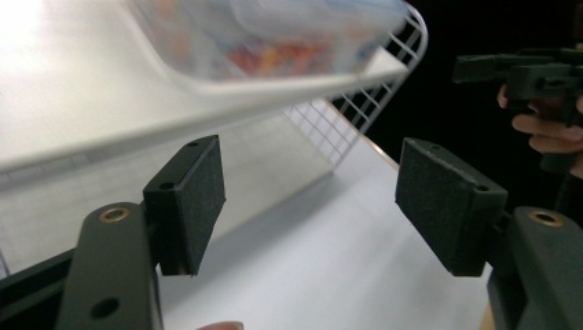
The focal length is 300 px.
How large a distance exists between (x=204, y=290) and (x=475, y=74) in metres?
0.342

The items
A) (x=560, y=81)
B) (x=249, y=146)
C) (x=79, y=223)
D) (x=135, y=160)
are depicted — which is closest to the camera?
(x=560, y=81)

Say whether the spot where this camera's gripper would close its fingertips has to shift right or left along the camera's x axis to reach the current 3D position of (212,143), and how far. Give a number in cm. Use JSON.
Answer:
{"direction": "left", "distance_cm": 3.1}

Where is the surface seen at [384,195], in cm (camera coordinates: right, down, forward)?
(15.7, 5.2, 50.5)

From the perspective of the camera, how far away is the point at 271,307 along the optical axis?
1.034 ft

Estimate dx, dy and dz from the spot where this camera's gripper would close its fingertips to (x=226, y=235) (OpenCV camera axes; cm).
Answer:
(-8.1, 8.7, 23.9)

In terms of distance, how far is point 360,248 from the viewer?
0.413m

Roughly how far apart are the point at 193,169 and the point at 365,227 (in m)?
0.395

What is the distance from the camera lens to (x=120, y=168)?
336mm

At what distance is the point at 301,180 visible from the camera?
432mm

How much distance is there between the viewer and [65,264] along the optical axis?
0.204ft

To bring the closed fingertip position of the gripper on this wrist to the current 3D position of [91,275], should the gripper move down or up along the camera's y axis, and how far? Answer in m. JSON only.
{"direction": "down", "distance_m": 0.024}

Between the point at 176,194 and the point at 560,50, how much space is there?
1.180ft

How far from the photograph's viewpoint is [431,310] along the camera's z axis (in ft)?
1.290

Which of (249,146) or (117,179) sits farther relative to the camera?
(249,146)

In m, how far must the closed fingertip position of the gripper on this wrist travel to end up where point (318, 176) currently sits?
0.347

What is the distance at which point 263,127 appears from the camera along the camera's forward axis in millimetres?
476

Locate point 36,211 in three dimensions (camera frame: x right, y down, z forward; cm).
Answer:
(-23.9, 4.3, 27.8)

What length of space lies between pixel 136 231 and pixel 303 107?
0.514m

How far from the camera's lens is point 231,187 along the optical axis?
377mm

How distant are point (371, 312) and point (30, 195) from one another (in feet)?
1.260

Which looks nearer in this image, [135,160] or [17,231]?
[17,231]

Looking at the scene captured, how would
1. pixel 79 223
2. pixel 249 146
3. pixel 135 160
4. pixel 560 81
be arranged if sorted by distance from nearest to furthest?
1. pixel 560 81
2. pixel 79 223
3. pixel 135 160
4. pixel 249 146

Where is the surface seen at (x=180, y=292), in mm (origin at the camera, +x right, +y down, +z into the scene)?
(-109, 125, 292)

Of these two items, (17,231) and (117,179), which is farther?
(117,179)

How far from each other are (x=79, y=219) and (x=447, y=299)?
1.527ft

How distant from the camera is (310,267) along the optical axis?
1.192 ft
